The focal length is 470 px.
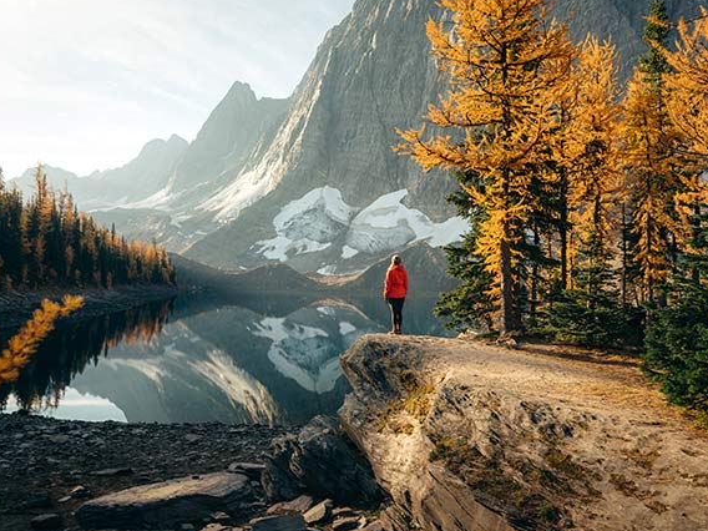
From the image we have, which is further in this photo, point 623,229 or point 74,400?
point 74,400

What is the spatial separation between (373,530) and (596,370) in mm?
6459

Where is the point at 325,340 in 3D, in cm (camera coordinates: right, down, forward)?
(-304, 868, 5541)

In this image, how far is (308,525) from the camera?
1085cm

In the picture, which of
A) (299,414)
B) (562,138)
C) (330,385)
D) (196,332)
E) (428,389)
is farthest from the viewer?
(196,332)

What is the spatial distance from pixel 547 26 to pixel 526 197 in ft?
23.1

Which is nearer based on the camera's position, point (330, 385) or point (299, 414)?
point (299, 414)

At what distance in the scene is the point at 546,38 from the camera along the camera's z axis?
14504 mm

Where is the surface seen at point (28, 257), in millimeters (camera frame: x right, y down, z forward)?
(-43384, -1226, 66465)

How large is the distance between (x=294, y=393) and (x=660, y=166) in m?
24.6

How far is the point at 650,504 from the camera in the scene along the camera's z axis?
605cm

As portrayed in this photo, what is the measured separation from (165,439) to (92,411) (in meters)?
9.46

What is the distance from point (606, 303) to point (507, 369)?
5862 millimetres

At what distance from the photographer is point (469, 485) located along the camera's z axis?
800 centimetres

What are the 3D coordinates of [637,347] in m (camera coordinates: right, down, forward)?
(8.78, 2.51, 14.03)

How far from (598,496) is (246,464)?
11070mm

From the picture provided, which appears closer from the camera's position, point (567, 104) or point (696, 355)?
point (696, 355)

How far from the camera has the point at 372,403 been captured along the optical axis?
12222mm

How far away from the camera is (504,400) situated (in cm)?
877

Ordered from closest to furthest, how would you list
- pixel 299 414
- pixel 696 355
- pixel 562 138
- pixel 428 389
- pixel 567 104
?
pixel 696 355, pixel 428 389, pixel 562 138, pixel 567 104, pixel 299 414

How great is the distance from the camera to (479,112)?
14756 millimetres

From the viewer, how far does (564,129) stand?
1468cm

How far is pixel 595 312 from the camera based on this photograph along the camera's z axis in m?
14.3
